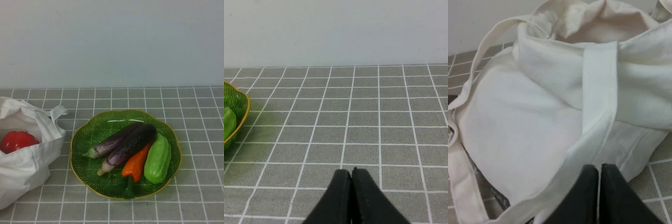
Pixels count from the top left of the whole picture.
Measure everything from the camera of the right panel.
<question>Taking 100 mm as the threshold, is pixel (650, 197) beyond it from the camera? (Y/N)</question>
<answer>Y.</answer>
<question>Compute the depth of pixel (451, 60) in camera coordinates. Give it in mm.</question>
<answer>602 mm.</answer>
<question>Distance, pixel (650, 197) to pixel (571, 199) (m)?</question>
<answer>0.196 m.</answer>
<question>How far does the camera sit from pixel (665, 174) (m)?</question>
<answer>0.271 m.</answer>
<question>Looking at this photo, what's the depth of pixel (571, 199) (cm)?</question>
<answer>8.7 cm.</answer>
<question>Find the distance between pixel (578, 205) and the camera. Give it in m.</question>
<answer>0.083 m.</answer>
